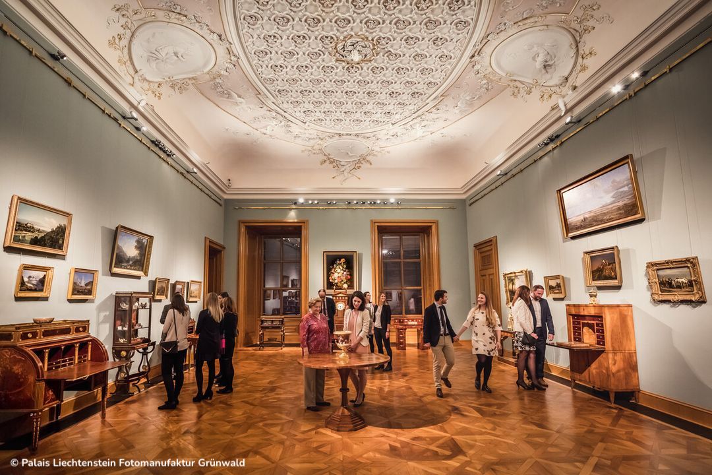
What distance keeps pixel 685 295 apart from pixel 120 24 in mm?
7304

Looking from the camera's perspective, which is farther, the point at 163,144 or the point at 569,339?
the point at 163,144

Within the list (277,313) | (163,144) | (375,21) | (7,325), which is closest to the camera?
(7,325)

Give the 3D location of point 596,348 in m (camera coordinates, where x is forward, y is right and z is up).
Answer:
(4.96, 2.99, -1.38)

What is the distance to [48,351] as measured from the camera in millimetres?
3916

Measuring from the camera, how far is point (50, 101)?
4387 mm

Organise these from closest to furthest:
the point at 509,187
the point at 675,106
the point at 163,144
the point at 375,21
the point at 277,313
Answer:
the point at 675,106 → the point at 375,21 → the point at 163,144 → the point at 509,187 → the point at 277,313

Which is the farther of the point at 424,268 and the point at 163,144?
the point at 424,268

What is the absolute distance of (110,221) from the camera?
555cm

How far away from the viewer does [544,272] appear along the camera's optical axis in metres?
7.00

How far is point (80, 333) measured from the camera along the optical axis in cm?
440

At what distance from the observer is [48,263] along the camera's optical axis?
4320 millimetres

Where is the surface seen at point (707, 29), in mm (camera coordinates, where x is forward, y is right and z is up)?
(3963, 3497, 2068)

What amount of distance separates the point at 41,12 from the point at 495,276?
896 centimetres

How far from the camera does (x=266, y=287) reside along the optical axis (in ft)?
39.1

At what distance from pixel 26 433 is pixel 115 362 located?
3.16ft

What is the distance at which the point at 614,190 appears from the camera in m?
5.19

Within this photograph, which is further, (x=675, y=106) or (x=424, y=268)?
(x=424, y=268)

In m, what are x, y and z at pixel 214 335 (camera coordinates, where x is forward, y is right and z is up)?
(5.24, -1.86, -1.29)

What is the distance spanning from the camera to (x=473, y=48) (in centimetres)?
584

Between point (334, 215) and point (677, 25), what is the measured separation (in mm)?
8305

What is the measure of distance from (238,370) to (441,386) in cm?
395

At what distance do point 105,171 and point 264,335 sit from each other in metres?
7.19
